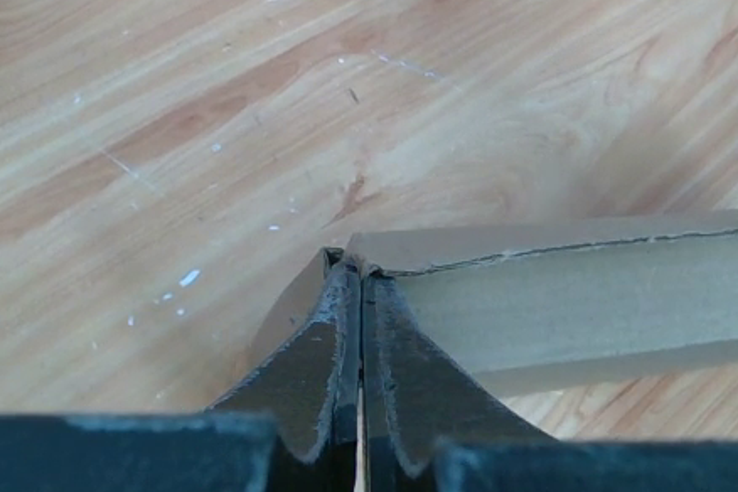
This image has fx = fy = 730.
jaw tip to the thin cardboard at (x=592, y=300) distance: 2.1 in
